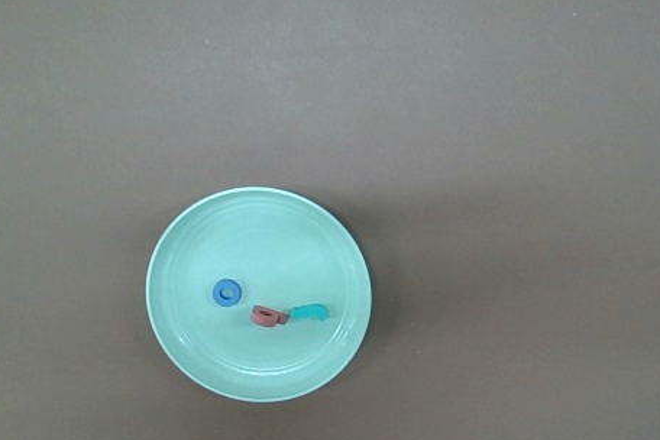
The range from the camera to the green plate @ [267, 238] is 19.7 in.
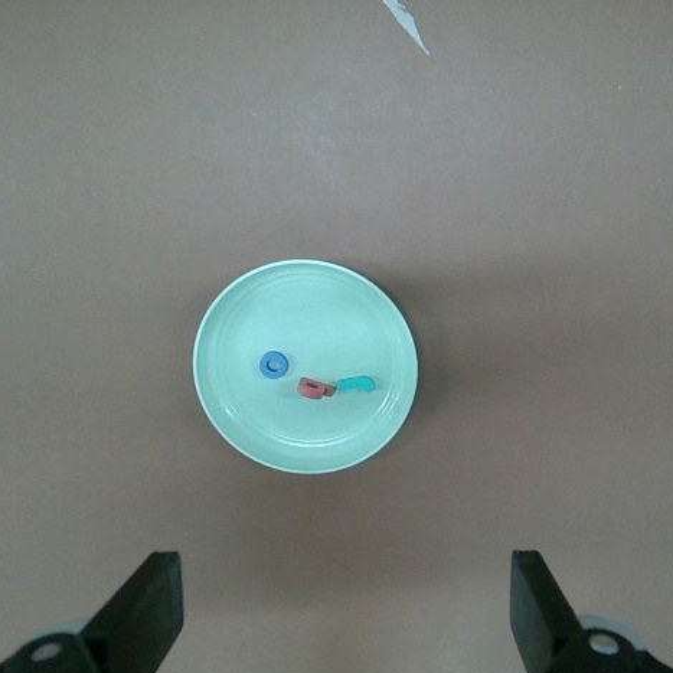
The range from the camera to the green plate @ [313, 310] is 19.7 in.
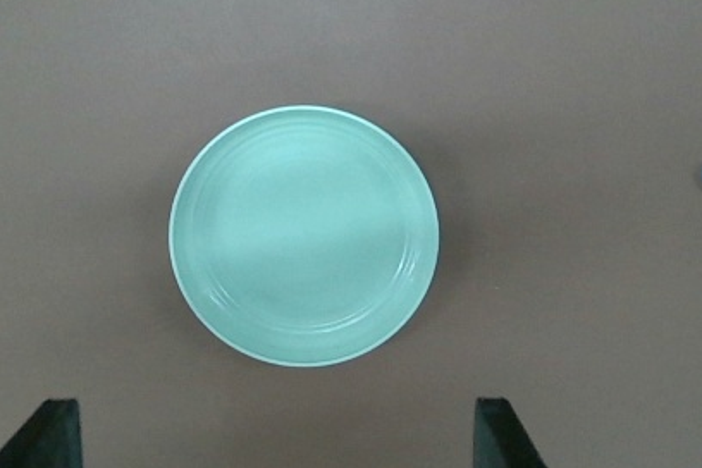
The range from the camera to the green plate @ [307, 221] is 20.0 in.
